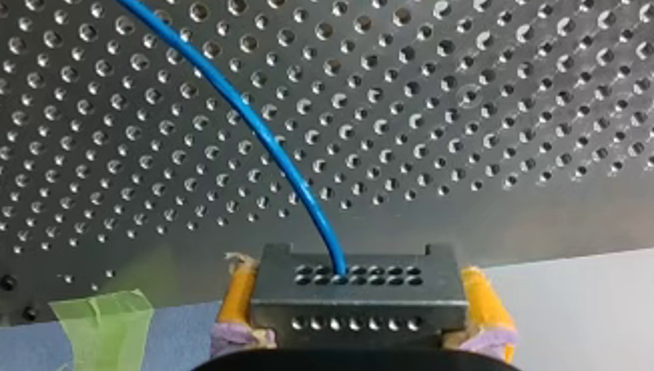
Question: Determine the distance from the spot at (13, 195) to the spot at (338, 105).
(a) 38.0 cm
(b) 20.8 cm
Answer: (b) 20.8 cm

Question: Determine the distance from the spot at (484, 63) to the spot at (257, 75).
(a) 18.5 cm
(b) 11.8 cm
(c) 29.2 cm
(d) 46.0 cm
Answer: (b) 11.8 cm

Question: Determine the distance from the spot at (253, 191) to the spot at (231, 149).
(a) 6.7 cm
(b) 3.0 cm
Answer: (b) 3.0 cm

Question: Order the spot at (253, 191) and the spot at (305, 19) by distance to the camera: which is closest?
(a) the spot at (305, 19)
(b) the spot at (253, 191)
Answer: (a) the spot at (305, 19)

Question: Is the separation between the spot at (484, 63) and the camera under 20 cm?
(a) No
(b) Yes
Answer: (a) No

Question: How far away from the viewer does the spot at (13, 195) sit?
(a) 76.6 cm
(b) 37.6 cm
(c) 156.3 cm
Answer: (b) 37.6 cm

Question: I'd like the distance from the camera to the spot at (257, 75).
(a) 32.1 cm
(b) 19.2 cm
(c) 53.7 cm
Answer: (a) 32.1 cm

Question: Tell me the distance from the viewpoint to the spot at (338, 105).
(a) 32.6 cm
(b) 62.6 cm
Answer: (a) 32.6 cm

